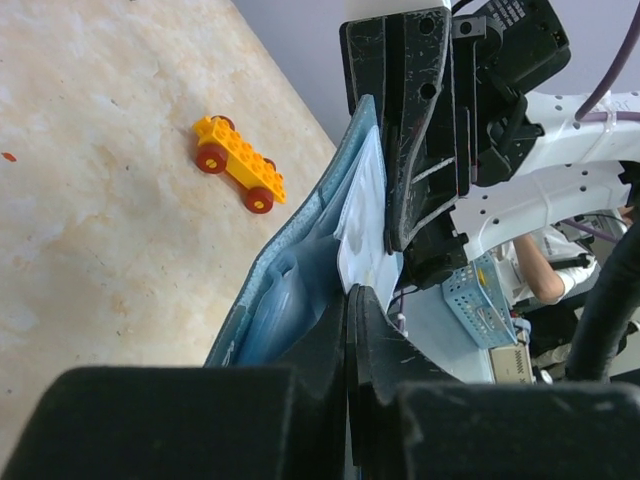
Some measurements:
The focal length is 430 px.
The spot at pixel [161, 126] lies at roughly 0.389 m from the camera.
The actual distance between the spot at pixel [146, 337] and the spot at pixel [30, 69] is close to 0.195 m.
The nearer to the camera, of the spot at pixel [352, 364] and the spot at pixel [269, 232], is the spot at pixel [352, 364].
